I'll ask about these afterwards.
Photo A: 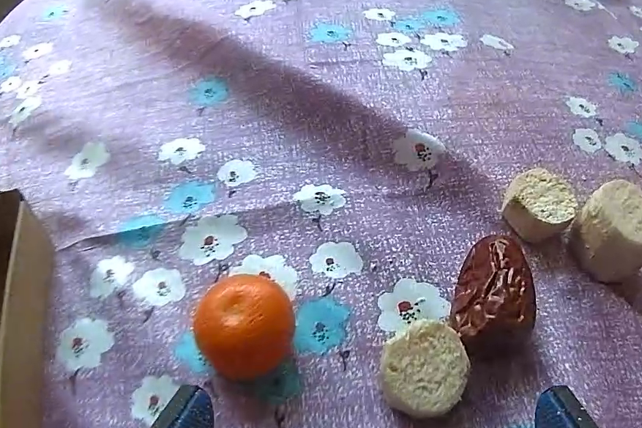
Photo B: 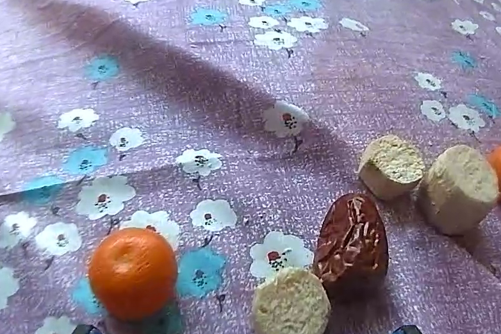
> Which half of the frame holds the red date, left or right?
right
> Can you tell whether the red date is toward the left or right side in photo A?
right
